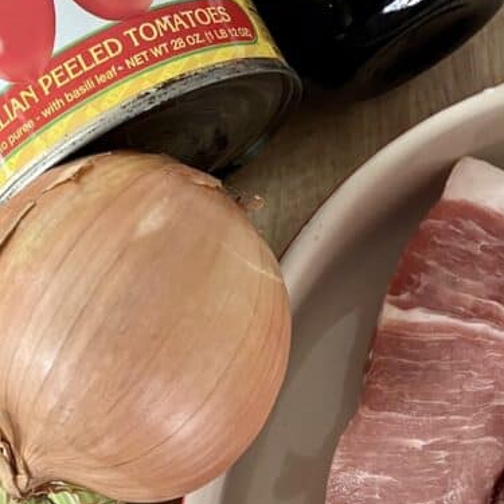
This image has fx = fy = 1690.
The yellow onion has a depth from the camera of 15.9 inches.
